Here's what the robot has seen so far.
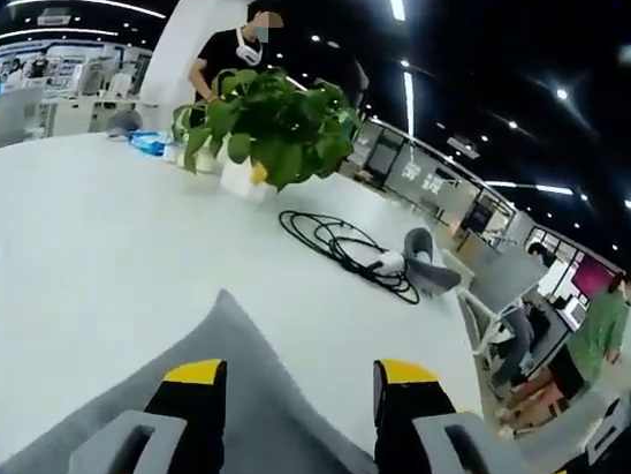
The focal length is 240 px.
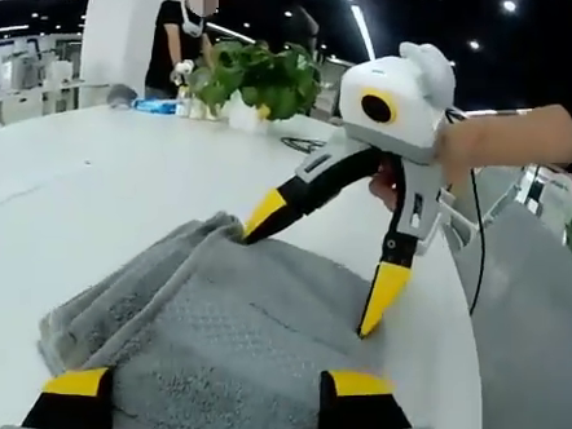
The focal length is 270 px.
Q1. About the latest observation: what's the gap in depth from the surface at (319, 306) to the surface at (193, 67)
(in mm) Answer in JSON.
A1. {"estimate_mm": 1098}

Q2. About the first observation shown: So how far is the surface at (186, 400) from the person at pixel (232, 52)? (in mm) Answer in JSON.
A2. {"estimate_mm": 1493}

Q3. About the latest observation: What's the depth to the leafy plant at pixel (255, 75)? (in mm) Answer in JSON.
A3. {"estimate_mm": 673}

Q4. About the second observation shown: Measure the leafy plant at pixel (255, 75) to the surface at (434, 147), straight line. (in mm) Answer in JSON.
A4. {"estimate_mm": 619}

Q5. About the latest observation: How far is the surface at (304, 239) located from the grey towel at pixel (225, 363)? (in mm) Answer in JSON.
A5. {"estimate_mm": 214}

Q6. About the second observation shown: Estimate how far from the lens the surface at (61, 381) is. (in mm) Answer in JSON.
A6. {"estimate_mm": 62}

